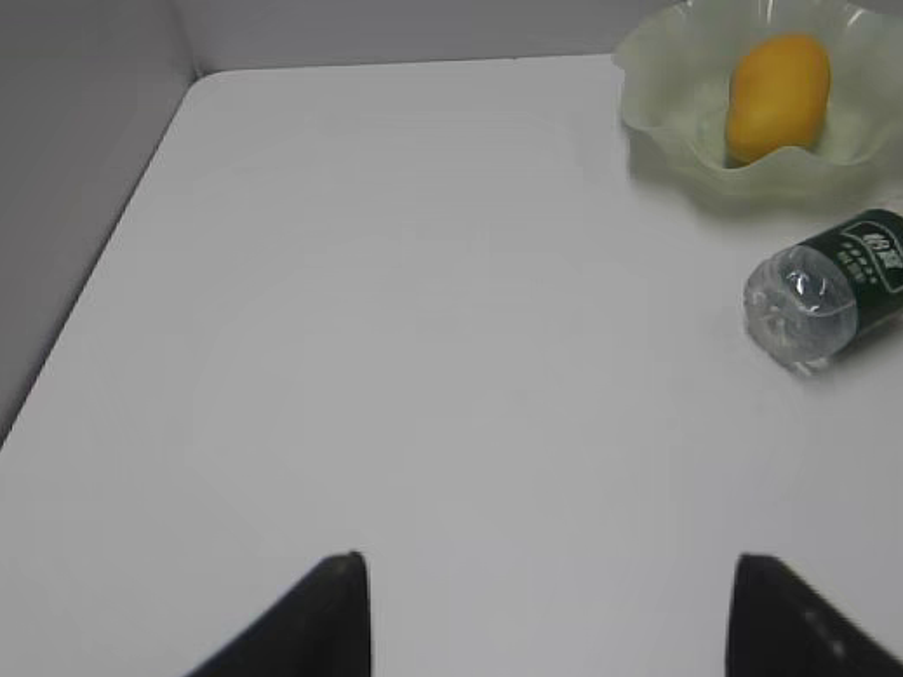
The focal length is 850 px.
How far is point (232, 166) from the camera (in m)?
0.605
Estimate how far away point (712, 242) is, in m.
0.521
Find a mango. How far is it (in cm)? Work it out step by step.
Pixel: (780, 82)
Endpoints: (731, 93), (825, 104)
Apparent size = sqrt((825 - 731)^2 + (104 - 93)^2) = 95 px
Actual size ≈ 5.8 cm
Depth = focal length * actual size / apparent size = 850 * 5.8 / 95 = 51.9 cm
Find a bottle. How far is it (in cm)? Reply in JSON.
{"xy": [896, 260], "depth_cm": 42.3}
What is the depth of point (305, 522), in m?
0.403
